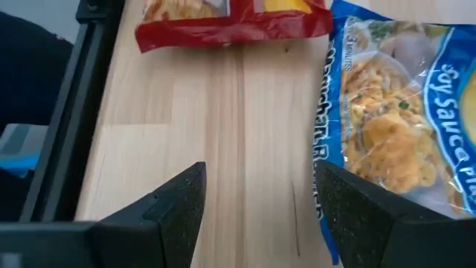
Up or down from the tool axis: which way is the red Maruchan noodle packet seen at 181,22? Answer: Up
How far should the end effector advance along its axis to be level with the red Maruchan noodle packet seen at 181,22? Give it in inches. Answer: 2.5 in
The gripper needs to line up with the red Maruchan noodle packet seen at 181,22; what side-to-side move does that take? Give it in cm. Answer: Left by 4.5 cm
